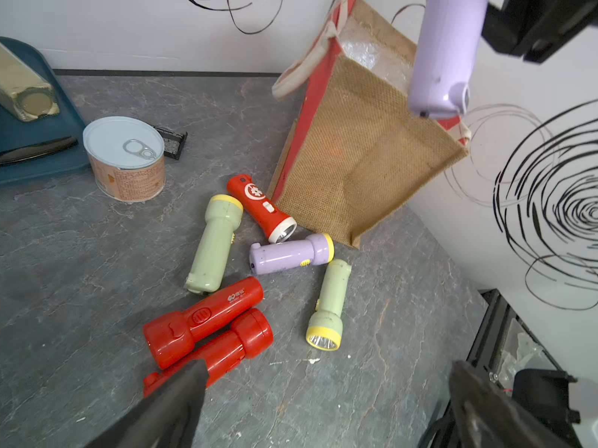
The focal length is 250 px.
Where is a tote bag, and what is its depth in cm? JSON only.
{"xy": [359, 155], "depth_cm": 34.9}
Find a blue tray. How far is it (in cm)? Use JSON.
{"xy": [29, 170], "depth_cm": 28.2}
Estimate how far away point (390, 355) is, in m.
0.387
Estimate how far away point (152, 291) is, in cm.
28.6
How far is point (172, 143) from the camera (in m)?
0.376
